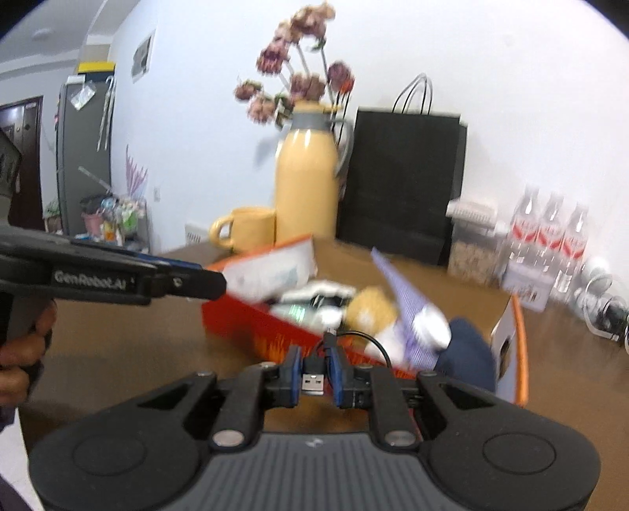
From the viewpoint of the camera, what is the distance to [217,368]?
272 millimetres

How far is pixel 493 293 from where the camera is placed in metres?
0.34

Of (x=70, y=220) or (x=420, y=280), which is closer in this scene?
(x=420, y=280)

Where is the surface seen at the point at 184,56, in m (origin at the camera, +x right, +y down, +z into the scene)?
(-0.670, -1.167, 1.043)

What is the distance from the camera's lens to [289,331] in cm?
24.0

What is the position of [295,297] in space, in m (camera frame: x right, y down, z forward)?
(-0.023, 0.015, 0.327)

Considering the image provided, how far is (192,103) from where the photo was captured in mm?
1101

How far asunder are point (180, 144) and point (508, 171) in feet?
4.58

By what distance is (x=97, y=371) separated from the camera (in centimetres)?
23.5

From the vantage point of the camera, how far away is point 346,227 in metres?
0.69

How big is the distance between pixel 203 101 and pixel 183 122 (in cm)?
20.6

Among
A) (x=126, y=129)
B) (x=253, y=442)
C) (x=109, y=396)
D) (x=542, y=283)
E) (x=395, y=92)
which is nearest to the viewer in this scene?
(x=253, y=442)

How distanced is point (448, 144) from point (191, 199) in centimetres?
119.2

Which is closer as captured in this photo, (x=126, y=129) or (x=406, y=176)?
(x=406, y=176)

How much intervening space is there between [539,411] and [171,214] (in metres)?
1.69

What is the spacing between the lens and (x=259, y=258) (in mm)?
346

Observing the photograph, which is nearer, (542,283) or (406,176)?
(542,283)

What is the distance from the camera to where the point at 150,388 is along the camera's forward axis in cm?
23.2

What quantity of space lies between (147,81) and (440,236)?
78.47 inches

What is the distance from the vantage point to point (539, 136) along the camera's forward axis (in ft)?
1.41

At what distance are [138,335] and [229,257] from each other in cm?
28.3

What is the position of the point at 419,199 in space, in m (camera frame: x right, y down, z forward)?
(0.214, -0.173, 0.559)

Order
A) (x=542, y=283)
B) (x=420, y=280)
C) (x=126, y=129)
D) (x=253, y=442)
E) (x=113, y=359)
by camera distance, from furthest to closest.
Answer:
(x=126, y=129)
(x=542, y=283)
(x=420, y=280)
(x=113, y=359)
(x=253, y=442)
